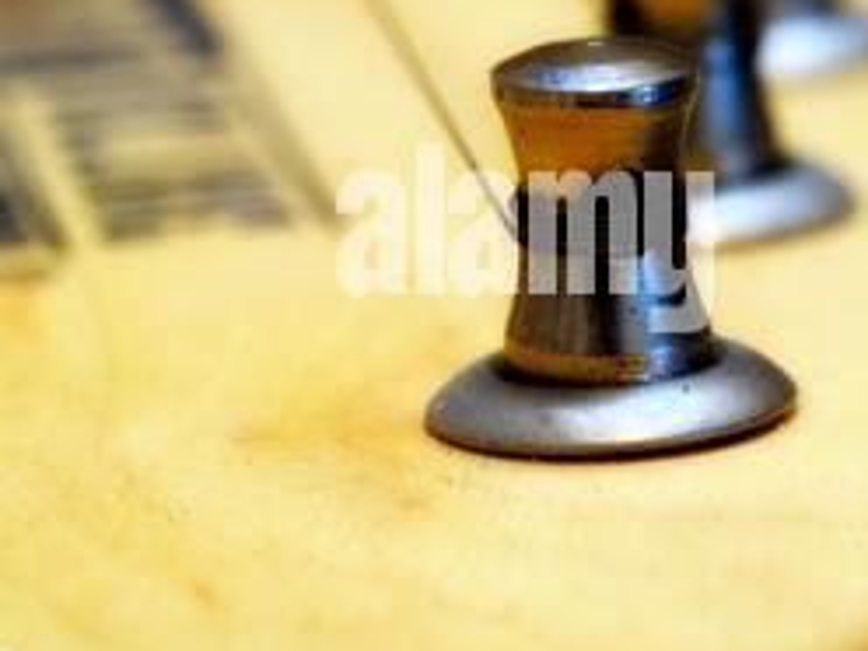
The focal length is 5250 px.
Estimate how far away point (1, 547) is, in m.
0.193
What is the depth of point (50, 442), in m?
0.205
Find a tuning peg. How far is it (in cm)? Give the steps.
Position in the image: (603, 274)
Endpoints: (593, 40), (614, 456)
Apparent size = √((614 - 593)² + (456 - 40)²) = 417 px
Actual size ≈ 1.6 cm
Distance from the camera = focal length · actual size / apparent size = 5250 · 1.6 / 417 = 20.1 cm
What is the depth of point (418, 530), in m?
0.193
